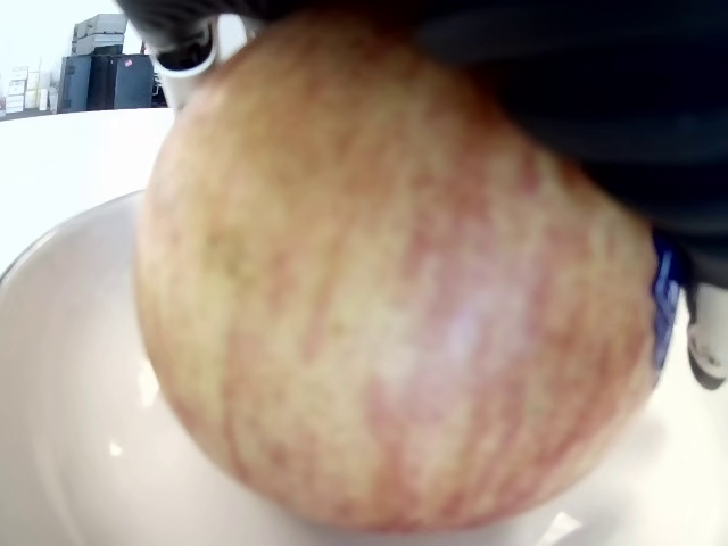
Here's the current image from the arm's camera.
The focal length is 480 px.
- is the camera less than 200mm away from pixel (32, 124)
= no
